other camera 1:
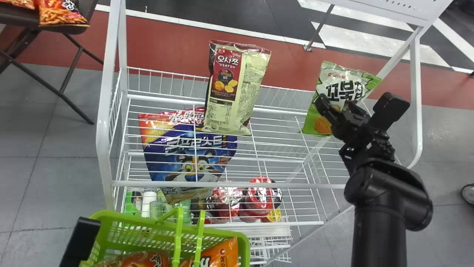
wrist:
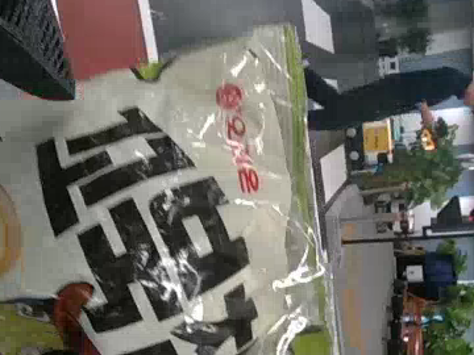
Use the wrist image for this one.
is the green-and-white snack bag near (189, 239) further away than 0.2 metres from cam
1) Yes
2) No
2
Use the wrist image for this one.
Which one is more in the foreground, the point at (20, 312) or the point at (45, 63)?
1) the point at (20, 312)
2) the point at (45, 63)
2
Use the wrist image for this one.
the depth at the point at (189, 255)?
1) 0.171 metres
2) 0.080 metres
1
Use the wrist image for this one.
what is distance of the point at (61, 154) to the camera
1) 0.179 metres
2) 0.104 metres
1
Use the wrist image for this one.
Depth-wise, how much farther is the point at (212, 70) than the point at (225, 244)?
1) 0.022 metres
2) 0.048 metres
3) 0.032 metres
3
